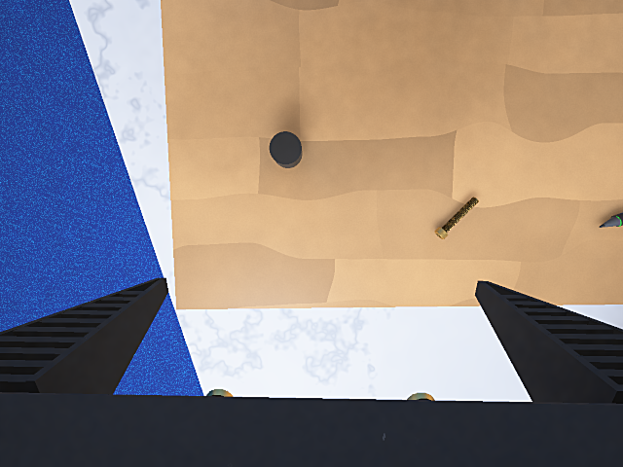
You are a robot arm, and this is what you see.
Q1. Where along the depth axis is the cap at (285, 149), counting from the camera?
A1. 190 mm

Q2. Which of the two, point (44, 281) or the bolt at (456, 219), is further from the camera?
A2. point (44, 281)

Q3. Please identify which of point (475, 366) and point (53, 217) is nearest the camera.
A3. point (475, 366)

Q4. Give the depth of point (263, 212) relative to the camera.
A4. 219 mm

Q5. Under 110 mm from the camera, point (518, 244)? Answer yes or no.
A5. no

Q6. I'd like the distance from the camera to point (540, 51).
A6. 211 mm

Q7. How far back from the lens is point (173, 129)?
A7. 213 mm

